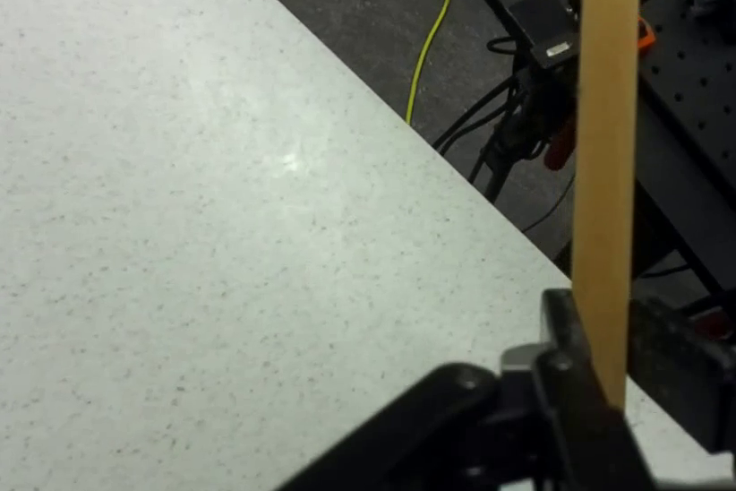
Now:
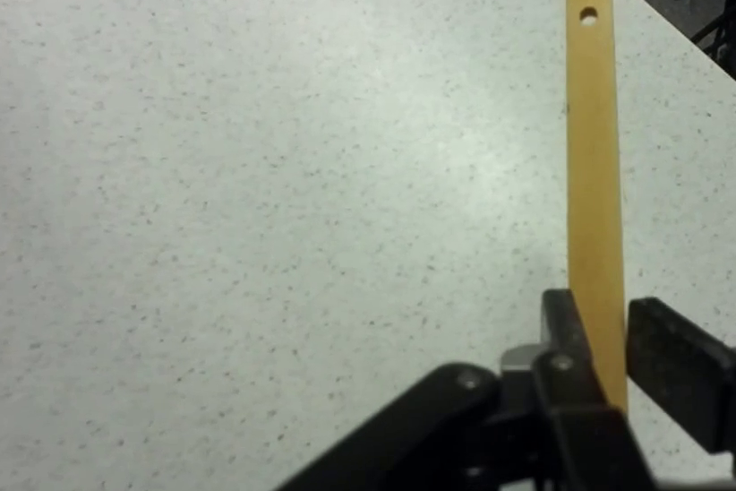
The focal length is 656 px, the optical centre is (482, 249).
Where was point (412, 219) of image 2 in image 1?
[161, 339]
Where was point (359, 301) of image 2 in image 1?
[105, 428]
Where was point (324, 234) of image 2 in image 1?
[68, 361]
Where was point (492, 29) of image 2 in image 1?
[243, 141]
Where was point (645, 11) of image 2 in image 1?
[391, 120]
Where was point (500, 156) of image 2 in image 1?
[250, 269]
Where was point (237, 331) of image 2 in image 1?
out of view
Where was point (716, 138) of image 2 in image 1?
[453, 241]
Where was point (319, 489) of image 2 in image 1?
on the gripper
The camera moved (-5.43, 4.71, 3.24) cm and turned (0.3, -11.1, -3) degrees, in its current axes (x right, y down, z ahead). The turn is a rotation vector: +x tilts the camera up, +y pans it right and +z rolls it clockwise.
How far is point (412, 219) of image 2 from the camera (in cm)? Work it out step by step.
Match in image 1: (161, 339)
Lens distortion: small
With the camera's turn undone = (161, 339) rotated by (-0.3, 11.1, 3) degrees = (302, 323)
Disparity in x = 302 - 412 = -110 px
Pixels from centre = 302 - 482 = -180 px
Depth = (focal length × move right - pixels from centre × move ahead) / disparity = (656 × (-5.43) - (-180) × 3.24) / (-110) = (-3562.08 - (-583.2)) / (-110) = -2978.88 / (-110) = 27.1 cm
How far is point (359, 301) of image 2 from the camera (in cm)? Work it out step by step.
Match in image 1: (105, 428)
Lens distortion: small
With the camera's turn undone = (105, 428) rotated by (-0.3, 11.1, 3) degrees = (251, 401)
Disparity in x = 251 - 359 = -108 px
Pixels from centre = 251 - 482 = -231 px
Depth = (focal length × move right - pixels from centre × move ahead) / disparity = (656 × (-5.43) - (-231) × 3.24) / (-108) = (-3562.08 - (-748.44)) / (-108) = -2813.64 / (-108) = 26.1 cm
